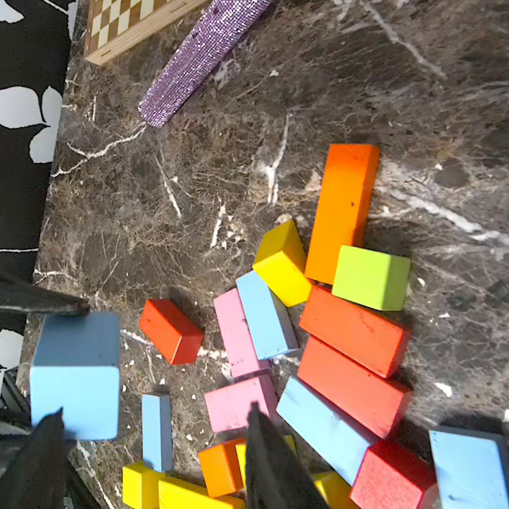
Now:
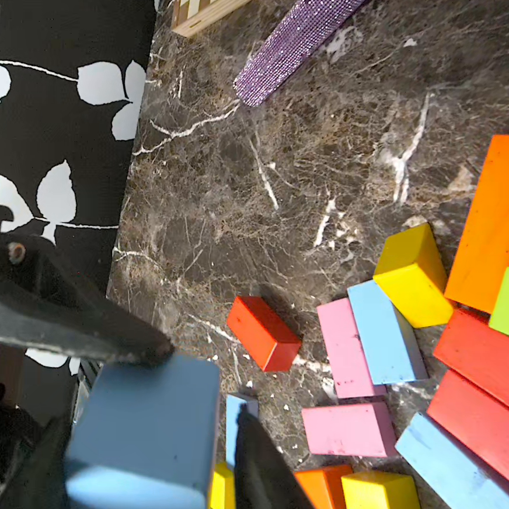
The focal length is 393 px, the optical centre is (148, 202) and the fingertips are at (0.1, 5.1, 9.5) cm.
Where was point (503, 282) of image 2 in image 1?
[339, 258]
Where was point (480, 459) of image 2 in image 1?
[334, 405]
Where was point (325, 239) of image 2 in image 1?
[219, 240]
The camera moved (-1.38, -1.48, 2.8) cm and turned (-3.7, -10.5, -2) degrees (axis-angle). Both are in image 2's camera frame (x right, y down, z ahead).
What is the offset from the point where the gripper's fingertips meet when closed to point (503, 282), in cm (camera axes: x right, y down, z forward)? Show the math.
Match in image 1: (339, 258)
Lens distortion: small
Without the rotation = (339, 258) rotated by (3.7, 10.5, 2) degrees = (434, 246)
Parallax in x = 434 - 503 = -69 px
Pixels from centre = 434 - 148 = 286 px
Depth = (focal length * move right - pixels from centre * move ahead) / parallax = (393 * (-1.38) - 286 * 2.8) / (-69) = (-542.34 - 800.8) / (-69) = -1343.14 / (-69) = 19.5 cm
Right of the camera ~ 17.7 cm
Down from the camera ~ 3.7 cm
Offset = (right, down, depth) - fingertips = (17.7, 3.7, 19.5) - (0.1, 5.1, 9.5) = (17.6, -1.4, 10.0) cm
If I closed now, would that point be between the fingertips? no
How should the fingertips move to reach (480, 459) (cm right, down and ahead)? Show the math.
Match in image 1: (334, 405)
Lens distortion: small
Without the rotation = (334, 405) rotated by (3.7, 10.5, 2) degrees = (416, 402)
Parallax in x = 416 - 480 = -64 px
Pixels from centre = 416 - 148 = 268 px
Depth = (focal length * move right - pixels from centre * move ahead) / parallax = (393 * (-1.38) - 268 * 2.8) / (-64) = (-542.34 - 750.4) / (-64) = -1292.74 / (-64) = 20.2 cm
Right of the camera ~ 17.1 cm
Down from the camera ~ 12.3 cm
Offset = (right, down, depth) - fingertips = (17.1, 12.3, 20.2) - (0.1, 5.1, 9.5) = (17.0, 7.2, 10.7) cm
If I closed now, would that point be between the fingertips? no
